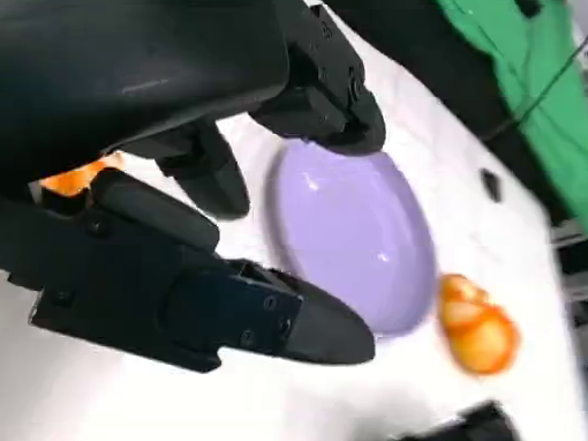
The picture puts the point at (225,370) at a depth of 28.3 centimetres.
Measured point to point, the point at (556,131) and the point at (359,416) are 57.9 centimetres apart.
The point at (69,436) and the point at (431,275) sit about 32.4 centimetres from each other.
The distance separating the point at (225,370) and the point at (343,211) is roughly 18.8 centimetres.
